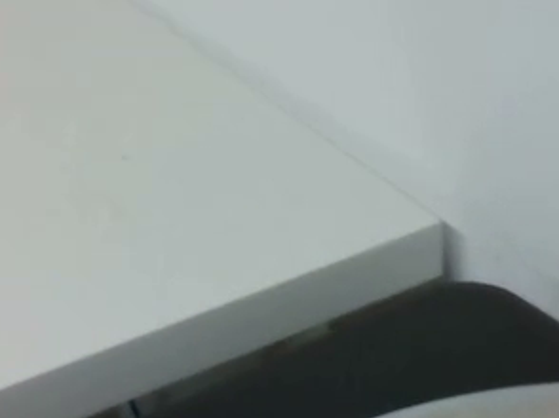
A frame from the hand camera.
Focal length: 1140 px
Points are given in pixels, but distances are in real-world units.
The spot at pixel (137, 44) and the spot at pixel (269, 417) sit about 15.5 inches from each other.
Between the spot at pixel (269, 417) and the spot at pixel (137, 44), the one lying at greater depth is the spot at pixel (137, 44).
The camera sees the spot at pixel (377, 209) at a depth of 22.9 inches.
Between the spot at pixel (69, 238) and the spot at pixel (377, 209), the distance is 6.2 inches.
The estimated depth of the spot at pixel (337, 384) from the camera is 17.9 inches.
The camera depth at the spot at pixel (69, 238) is 22.9 inches.
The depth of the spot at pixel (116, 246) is 22.4 inches.
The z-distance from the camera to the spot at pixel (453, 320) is 19.1 inches.
